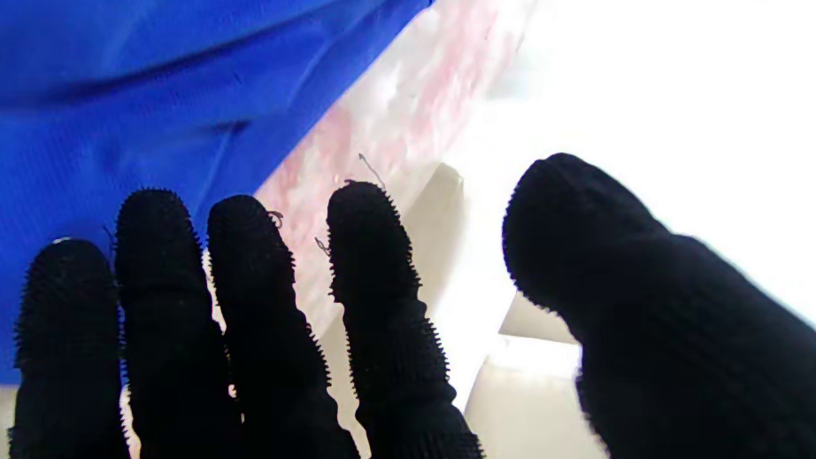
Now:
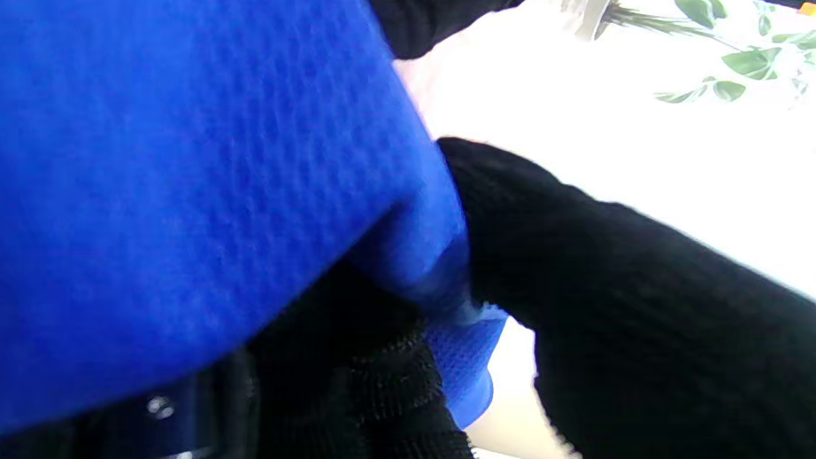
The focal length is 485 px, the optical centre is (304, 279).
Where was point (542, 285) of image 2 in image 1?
on the gripper
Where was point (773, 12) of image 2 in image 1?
out of view
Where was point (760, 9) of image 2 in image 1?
out of view
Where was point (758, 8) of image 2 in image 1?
out of view
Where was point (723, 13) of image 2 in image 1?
out of view
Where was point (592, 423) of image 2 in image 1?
on the gripper
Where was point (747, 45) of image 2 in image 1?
out of view
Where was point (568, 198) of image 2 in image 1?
on the gripper
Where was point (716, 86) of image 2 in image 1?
out of view
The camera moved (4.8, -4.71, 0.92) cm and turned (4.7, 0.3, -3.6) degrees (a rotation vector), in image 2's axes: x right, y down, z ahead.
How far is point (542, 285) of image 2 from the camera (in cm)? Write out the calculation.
In image 1: it moves with the camera, so can't triangulate
Estimated depth ≈ 6.9 cm
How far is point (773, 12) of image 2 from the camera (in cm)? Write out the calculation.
In image 1: out of view, so can't triangulate
Estimated depth ≈ 71.4 cm
